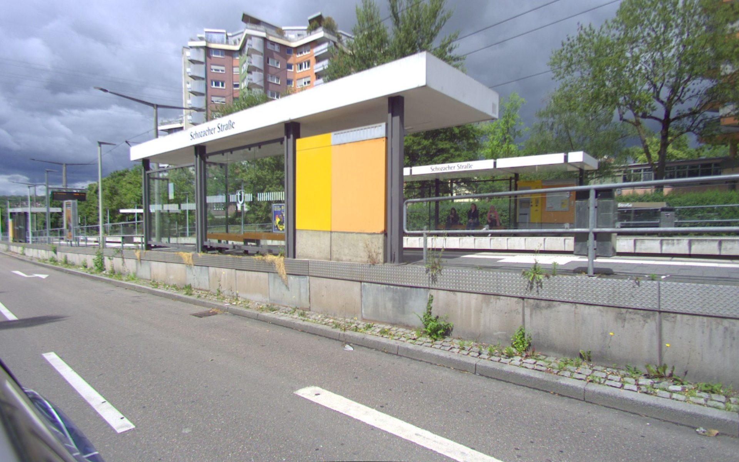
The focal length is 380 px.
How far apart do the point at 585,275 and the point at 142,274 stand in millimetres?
11948

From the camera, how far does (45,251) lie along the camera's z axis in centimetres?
2202

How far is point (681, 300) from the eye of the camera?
10.8 ft

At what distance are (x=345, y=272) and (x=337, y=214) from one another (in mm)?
914

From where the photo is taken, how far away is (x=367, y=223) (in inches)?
224

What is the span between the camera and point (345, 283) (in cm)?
593

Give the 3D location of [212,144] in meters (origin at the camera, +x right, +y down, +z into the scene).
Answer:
(-3.61, -1.97, 9.15)

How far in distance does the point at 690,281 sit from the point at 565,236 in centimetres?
1135

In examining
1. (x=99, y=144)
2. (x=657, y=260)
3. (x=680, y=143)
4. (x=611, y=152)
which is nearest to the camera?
(x=657, y=260)

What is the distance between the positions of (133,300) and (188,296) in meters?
1.44

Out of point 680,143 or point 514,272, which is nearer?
point 514,272

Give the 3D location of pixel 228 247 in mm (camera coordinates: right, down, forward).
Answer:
(-3050, 388, 8632)

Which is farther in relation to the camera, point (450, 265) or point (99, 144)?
point (99, 144)

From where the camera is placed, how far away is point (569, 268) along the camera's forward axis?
4.08 meters

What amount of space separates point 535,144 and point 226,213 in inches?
1298

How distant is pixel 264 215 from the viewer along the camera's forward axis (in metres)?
37.4

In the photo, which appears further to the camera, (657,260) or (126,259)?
(126,259)

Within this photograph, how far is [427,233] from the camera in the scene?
4.99m

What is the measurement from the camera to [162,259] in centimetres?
1061

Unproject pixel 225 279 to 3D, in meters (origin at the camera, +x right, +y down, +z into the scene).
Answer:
(-3.03, 1.06, 8.41)

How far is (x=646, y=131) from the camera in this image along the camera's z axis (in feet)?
96.7

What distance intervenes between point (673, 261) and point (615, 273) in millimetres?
1410

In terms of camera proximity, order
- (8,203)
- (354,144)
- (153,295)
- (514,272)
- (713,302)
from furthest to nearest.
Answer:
(8,203), (153,295), (354,144), (514,272), (713,302)
